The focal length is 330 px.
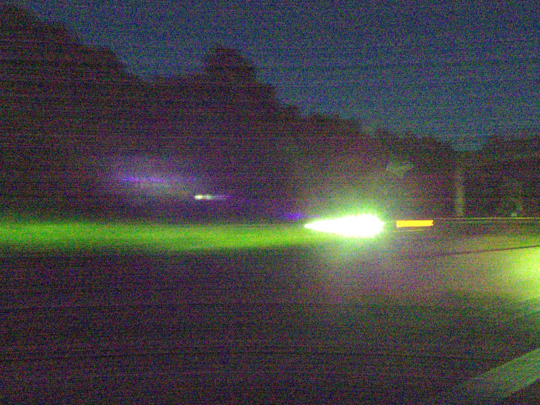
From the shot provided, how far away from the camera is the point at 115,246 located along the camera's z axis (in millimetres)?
3076

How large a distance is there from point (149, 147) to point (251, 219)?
11096 millimetres

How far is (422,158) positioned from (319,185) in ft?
72.5

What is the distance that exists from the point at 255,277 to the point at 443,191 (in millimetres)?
53440

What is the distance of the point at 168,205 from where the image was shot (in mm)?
25321

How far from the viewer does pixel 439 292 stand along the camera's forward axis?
461cm

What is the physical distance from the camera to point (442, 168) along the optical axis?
2445 inches

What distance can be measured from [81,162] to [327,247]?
21827mm

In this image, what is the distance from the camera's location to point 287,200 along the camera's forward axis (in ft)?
103

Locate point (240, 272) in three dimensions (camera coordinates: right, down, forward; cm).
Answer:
(-29, 66, 322)

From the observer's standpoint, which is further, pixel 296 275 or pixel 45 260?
pixel 296 275

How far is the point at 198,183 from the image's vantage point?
84.4 feet

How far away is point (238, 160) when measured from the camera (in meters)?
30.8

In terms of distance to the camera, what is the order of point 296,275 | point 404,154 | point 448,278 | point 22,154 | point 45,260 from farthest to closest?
point 404,154 > point 22,154 > point 448,278 > point 296,275 > point 45,260

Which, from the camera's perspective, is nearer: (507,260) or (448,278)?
(448,278)

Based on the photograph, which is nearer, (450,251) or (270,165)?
(450,251)

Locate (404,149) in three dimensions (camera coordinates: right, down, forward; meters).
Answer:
(19.00, -7.16, 47.52)

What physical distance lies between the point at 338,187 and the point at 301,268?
32.6m

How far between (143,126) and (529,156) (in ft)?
132

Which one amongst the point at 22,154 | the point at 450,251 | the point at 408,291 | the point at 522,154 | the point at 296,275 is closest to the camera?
the point at 296,275

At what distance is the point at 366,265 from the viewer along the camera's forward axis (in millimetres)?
3927

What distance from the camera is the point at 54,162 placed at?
2578 centimetres

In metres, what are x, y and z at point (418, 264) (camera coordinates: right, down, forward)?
(1.93, 0.77, 4.38)
